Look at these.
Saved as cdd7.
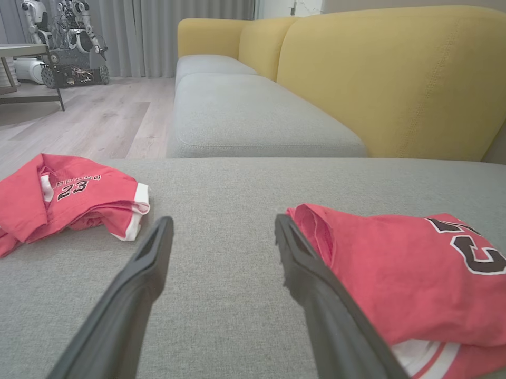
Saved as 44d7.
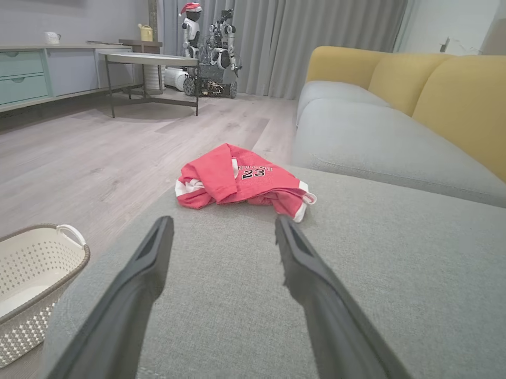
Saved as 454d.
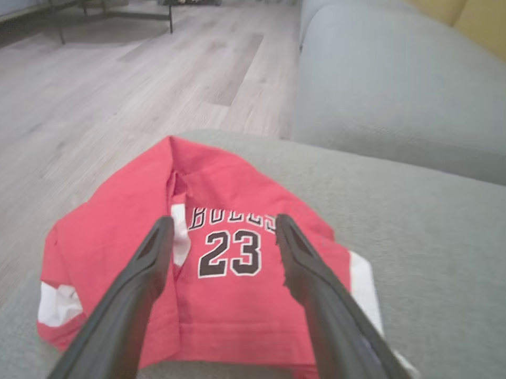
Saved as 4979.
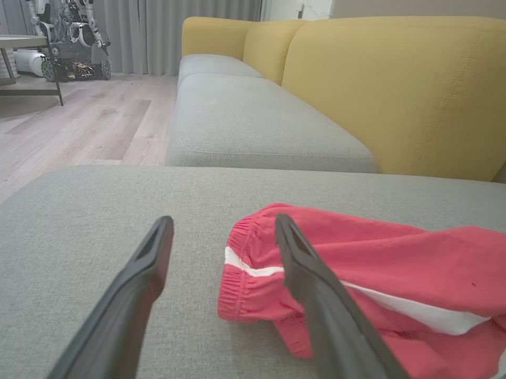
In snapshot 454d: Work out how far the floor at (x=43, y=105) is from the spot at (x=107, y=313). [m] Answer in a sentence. The Euclidean distance from the floor at (x=43, y=105) to the spot at (x=107, y=313) measures 1.31 meters.
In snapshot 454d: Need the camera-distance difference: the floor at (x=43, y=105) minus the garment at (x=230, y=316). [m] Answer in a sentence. Behind the garment at (x=230, y=316), at a greater camera distance, sits the floor at (x=43, y=105), by 0.86 meters.
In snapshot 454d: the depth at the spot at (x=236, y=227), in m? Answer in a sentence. The spot at (x=236, y=227) has a depth from the camera of 0.16 meters.
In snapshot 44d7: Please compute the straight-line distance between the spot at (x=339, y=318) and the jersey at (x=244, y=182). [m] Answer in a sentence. The Euclidean distance from the spot at (x=339, y=318) to the jersey at (x=244, y=182) measures 0.33 meters.
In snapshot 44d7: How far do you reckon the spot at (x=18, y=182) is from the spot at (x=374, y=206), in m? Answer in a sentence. The straight-line distance between the spot at (x=18, y=182) and the spot at (x=374, y=206) is 1.37 meters.
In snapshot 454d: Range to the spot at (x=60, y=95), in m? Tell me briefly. The camera depth at the spot at (x=60, y=95) is 1.06 meters.
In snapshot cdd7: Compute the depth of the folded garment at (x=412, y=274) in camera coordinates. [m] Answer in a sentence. The camera sees the folded garment at (x=412, y=274) at a depth of 0.23 meters.
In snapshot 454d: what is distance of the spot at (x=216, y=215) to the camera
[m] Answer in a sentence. The camera's distance to the spot at (x=216, y=215) comes out to 0.17 meters.
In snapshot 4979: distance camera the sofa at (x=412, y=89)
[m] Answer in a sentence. By my estimate, the sofa at (x=412, y=89) is 0.70 meters from the camera.
